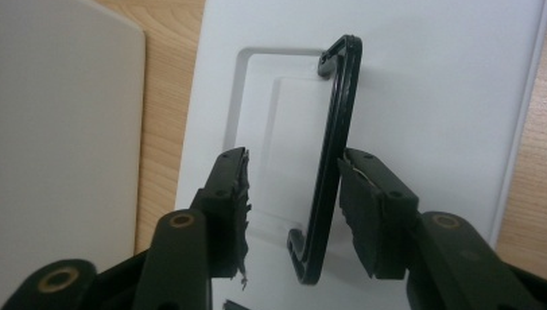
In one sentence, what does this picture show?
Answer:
Two black gripper jaws are open around a black bar handle on a white panel, with a wood-look surface beneath and another pale object at the left.
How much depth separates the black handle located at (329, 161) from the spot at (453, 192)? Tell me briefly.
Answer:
Roughly 1.6 in farther from the camera.
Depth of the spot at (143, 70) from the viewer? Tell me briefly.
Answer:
Maybe 9.4 in.
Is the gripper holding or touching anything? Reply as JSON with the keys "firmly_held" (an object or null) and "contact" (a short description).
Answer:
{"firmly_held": null, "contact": "the right jaw is against or very near the black handle, while the left jaw is clear of it"}
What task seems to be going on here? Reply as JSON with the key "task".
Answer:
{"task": "grasping or releasing the handle on a white panel"}
